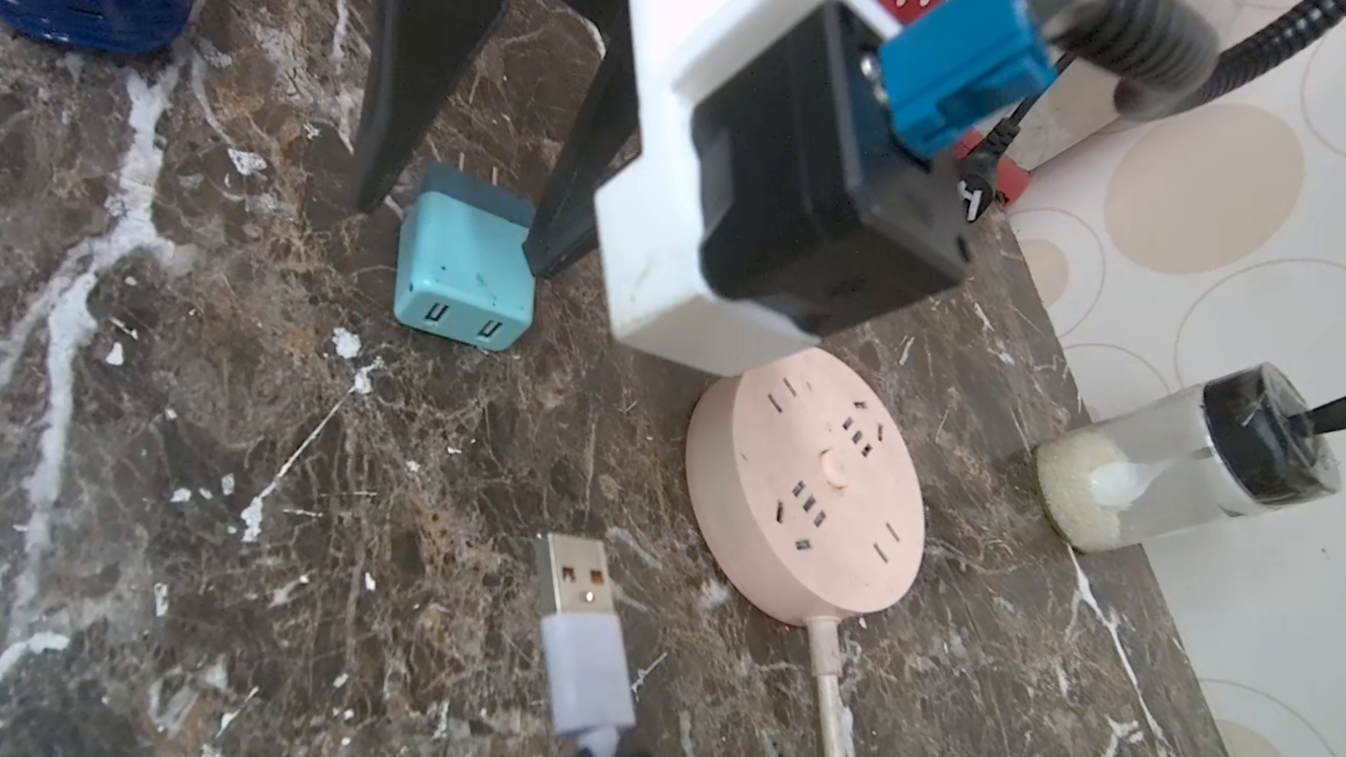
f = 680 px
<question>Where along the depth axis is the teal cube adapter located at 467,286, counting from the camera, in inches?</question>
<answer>about 8.1 in</answer>
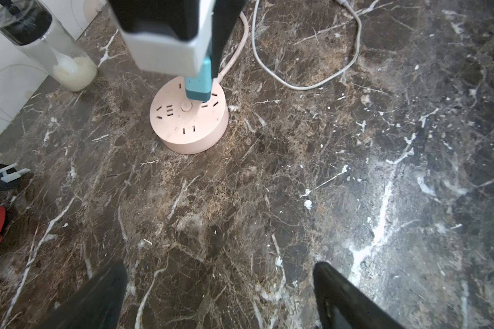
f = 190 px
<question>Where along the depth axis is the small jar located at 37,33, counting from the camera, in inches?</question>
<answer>about 10.0 in</answer>
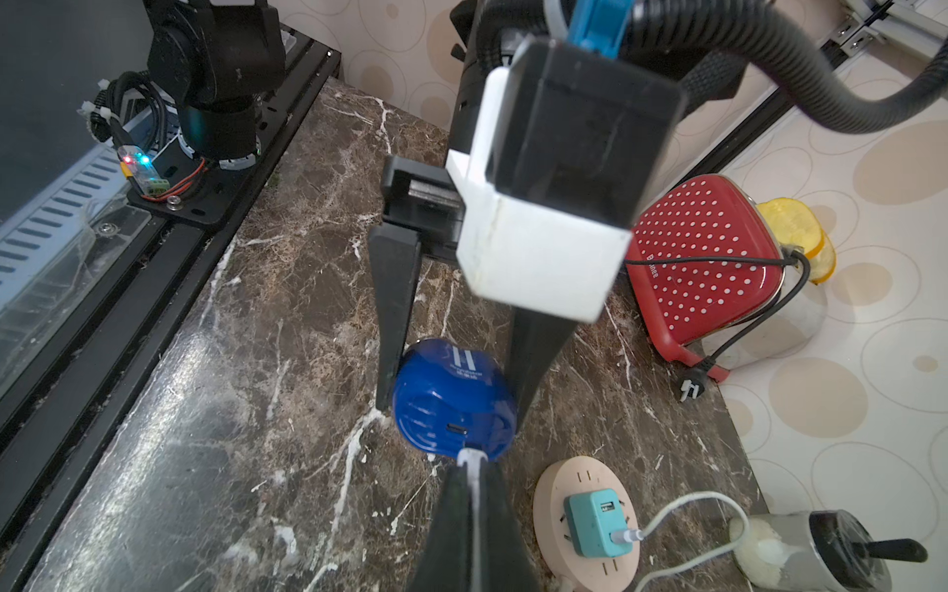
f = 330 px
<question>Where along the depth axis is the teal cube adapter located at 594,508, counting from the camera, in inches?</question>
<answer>about 10.1 in</answer>
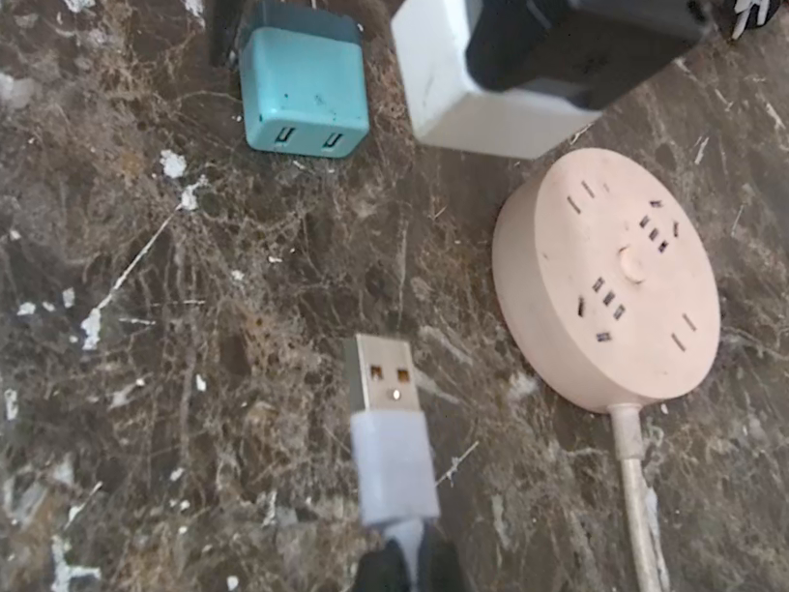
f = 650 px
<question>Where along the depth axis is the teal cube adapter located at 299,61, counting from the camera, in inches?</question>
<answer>about 8.8 in</answer>
